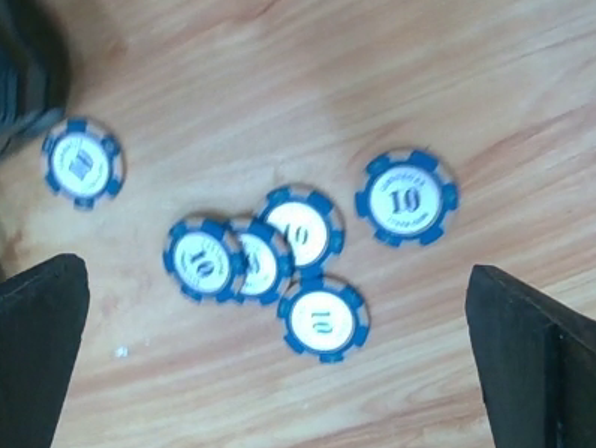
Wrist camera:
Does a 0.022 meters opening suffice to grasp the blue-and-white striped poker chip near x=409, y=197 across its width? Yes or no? No.
